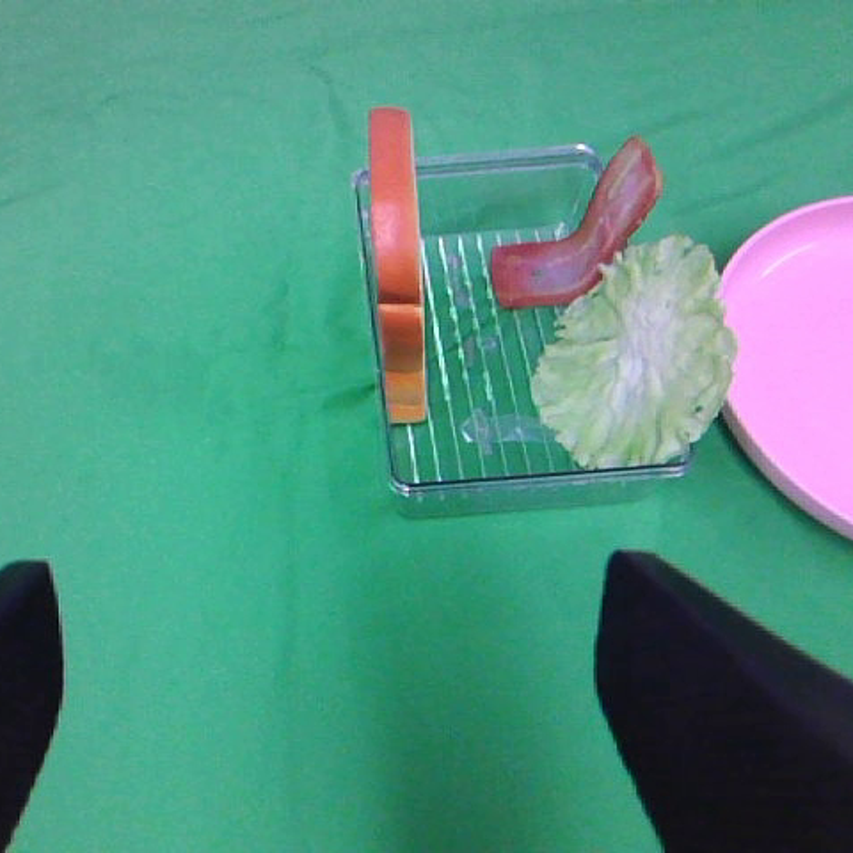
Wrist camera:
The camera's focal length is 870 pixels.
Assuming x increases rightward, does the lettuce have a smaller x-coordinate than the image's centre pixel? no
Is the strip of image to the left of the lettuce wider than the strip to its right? yes
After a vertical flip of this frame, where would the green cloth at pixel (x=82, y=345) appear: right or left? left
